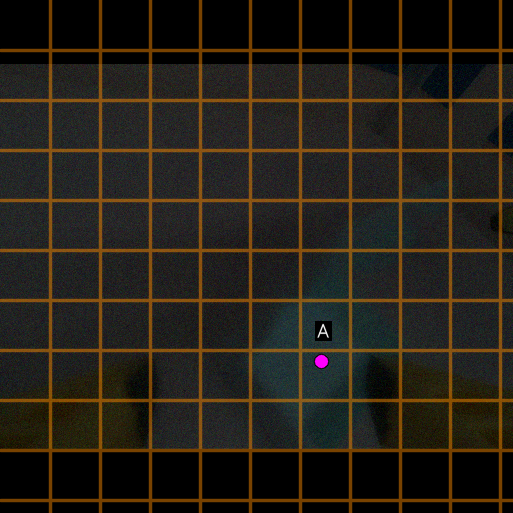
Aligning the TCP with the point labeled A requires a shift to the right.
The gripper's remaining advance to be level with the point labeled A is 6 inches.
